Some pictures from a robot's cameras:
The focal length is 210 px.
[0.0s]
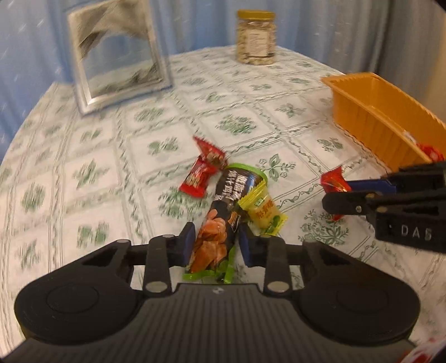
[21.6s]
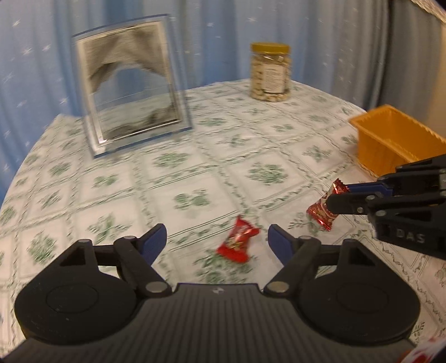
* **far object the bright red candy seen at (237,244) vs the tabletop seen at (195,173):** the tabletop
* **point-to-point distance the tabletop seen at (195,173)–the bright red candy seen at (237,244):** 11.9 centimeters
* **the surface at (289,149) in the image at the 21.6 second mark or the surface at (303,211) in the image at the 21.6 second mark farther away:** the surface at (289,149) in the image at the 21.6 second mark
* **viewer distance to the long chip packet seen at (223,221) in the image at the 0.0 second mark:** 15.0 centimeters
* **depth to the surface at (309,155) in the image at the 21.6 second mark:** 28.6 centimeters
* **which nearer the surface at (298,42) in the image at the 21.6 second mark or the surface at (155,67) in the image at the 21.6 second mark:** the surface at (155,67) in the image at the 21.6 second mark
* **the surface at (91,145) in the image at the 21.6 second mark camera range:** 28.0 centimeters
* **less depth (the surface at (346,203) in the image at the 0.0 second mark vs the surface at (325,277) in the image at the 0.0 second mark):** the surface at (325,277) in the image at the 0.0 second mark
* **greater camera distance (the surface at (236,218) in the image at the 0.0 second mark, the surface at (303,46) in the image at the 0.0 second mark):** the surface at (303,46) in the image at the 0.0 second mark
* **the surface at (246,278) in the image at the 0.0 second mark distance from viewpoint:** 14.4 centimeters
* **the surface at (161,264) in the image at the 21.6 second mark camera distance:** 17.0 centimeters
